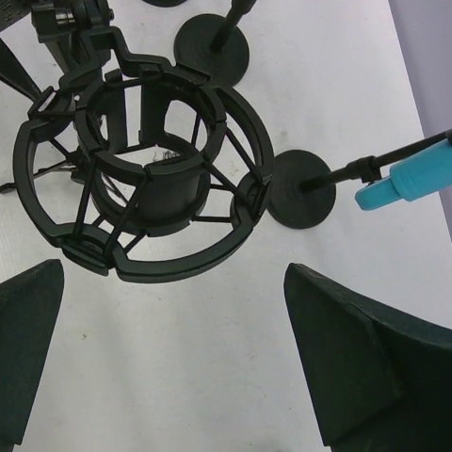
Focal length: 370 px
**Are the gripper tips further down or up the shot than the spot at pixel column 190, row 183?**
down

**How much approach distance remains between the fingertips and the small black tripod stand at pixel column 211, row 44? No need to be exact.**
0.43m

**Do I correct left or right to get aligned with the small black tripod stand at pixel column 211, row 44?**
right

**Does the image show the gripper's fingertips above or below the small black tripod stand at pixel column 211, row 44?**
below

